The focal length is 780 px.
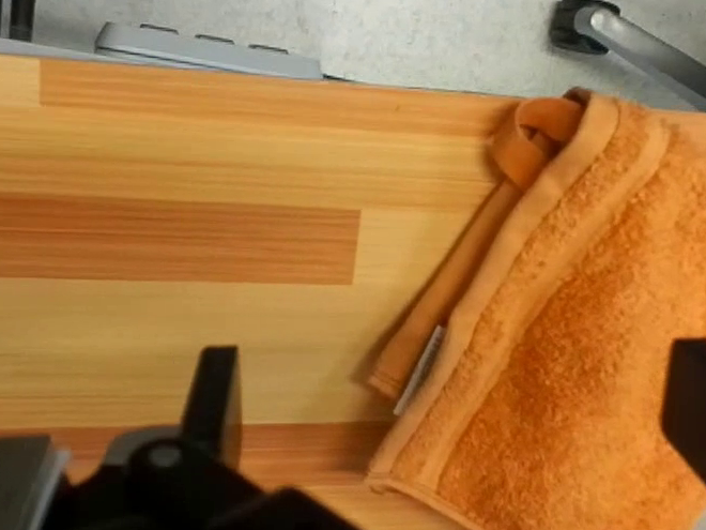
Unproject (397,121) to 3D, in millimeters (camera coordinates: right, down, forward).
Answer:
(16, -54, 296)

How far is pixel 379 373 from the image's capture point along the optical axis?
31.8cm

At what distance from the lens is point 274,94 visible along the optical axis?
281 mm

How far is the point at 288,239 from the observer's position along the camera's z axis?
29.7 centimetres

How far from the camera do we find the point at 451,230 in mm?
314

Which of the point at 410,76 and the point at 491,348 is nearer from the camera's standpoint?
the point at 491,348

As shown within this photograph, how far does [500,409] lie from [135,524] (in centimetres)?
24.3

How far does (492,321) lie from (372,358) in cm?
5.0

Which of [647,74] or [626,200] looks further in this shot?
[647,74]

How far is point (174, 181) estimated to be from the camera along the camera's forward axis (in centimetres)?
28.0

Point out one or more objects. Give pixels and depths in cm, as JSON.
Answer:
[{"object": "towel", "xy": [607, 331], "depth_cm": 32.1}]

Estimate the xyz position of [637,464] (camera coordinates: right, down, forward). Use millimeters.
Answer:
(121, 85, 337)

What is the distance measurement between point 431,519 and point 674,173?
6.97 inches

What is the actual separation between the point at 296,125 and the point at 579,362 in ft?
0.489

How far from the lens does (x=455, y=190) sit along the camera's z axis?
0.310 m

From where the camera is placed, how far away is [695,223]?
0.320 m

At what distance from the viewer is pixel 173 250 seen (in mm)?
286
